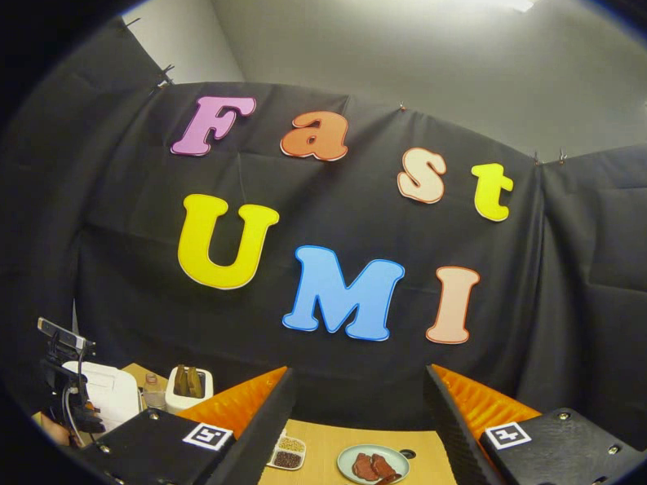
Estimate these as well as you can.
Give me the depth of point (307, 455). Depth: 47.7 cm.
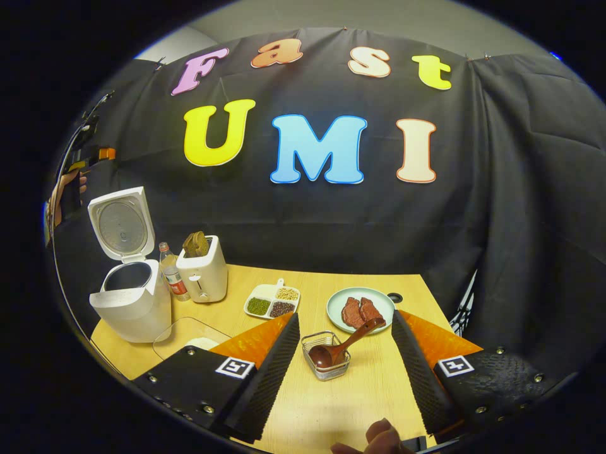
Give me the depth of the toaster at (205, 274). Depth: 52.8 cm.
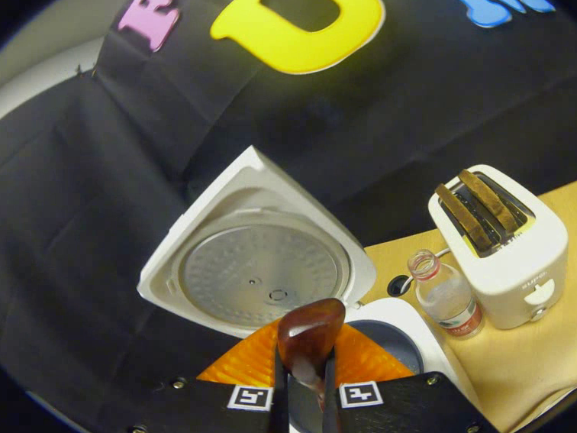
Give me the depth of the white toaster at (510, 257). Depth: 16.5 cm.
